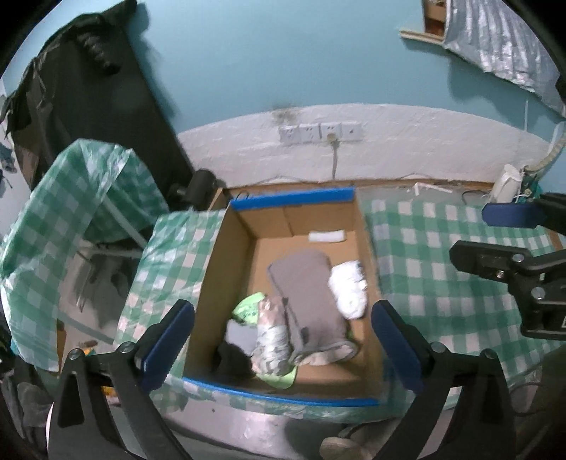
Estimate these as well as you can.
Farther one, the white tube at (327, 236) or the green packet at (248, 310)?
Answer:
The white tube.
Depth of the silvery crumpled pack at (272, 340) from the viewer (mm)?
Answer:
264 mm.
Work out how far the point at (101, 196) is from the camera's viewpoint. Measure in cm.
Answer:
38.7 cm.
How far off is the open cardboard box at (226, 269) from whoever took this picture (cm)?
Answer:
35.3 cm.
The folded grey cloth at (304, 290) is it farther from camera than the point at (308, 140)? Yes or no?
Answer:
No.
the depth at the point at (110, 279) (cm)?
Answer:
91.0 cm.
